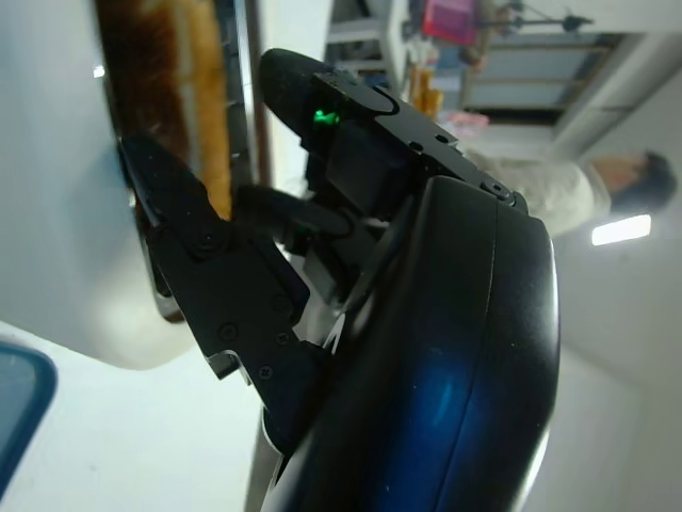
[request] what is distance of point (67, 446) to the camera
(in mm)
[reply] About 267 mm
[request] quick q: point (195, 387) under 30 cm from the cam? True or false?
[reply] False
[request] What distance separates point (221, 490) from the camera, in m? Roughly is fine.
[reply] About 0.50 m
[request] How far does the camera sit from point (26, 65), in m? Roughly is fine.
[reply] About 0.07 m
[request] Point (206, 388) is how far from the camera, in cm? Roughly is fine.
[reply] About 43 cm
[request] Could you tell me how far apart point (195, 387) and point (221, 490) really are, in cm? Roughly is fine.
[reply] About 23 cm
